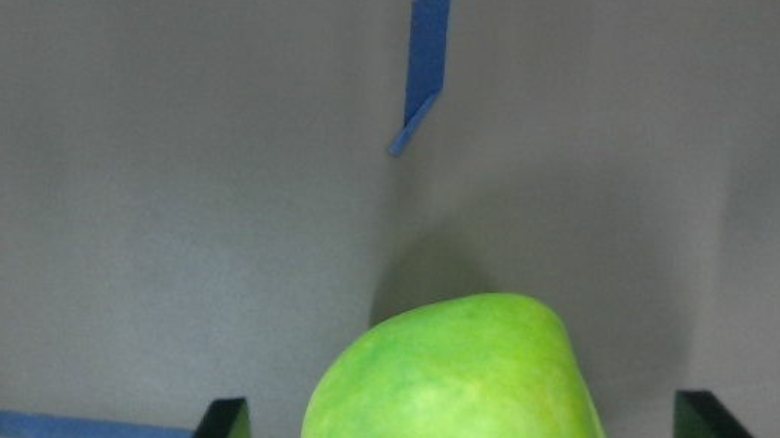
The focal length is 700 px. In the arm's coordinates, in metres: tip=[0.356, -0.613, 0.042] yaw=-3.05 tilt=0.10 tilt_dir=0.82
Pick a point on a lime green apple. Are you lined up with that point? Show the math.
Lime green apple: at (454, 413)
Where the gripper would land: (457, 410)
Error right in the image ≈ 0.000 m
Error up in the image ≈ 0.009 m
Image right, in the arm's axes = (cos(yaw), sin(yaw)) = (cos(-3.05), sin(-3.05)) = (-0.996, -0.091)
Image up, in the arm's axes = (-sin(yaw), cos(yaw)) = (0.091, -0.996)
Move = error right × image right + error up × image up = 0.000 × (-0.996, -0.091) + 0.009 × (0.091, -0.996) = (0.001, -0.009) m
New position = tip + move = (0.356, -0.613) + (0.001, -0.009) = (0.357, -0.622) m
Distance to move = √(0.001² + (-0.009)²) = 0.009 m
Lined up (within 0.02 m)? 0.009 < 0.02, so yes
